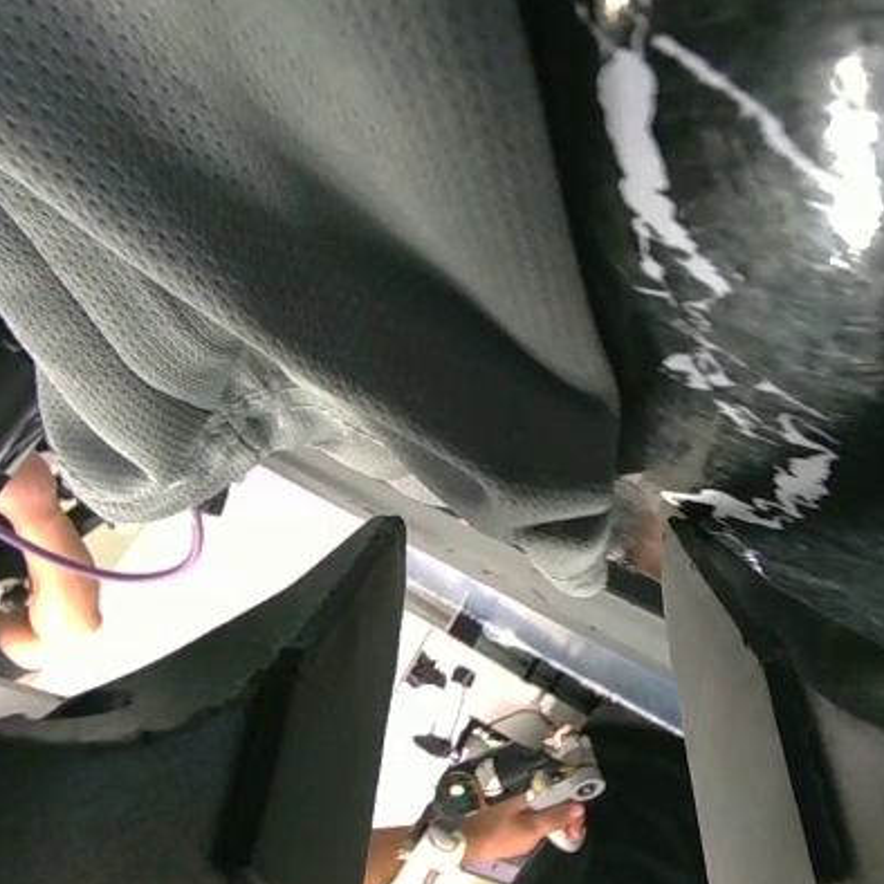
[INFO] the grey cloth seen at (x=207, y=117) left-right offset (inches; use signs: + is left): 1.0
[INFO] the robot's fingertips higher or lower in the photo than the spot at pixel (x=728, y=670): higher
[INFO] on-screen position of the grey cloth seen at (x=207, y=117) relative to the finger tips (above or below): above
